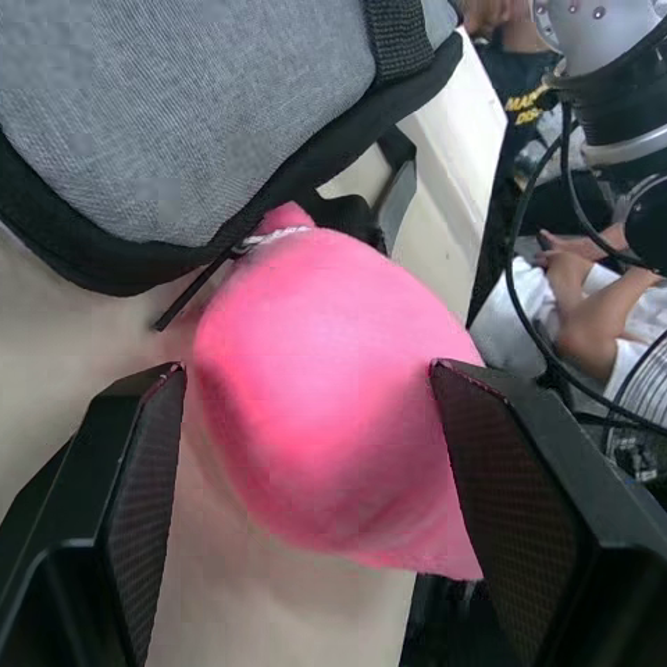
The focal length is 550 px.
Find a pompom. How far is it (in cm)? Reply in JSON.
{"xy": [331, 375], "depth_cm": 9.6}
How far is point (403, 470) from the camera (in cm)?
9.7
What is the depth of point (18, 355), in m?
0.11
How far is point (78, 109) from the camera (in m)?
0.09
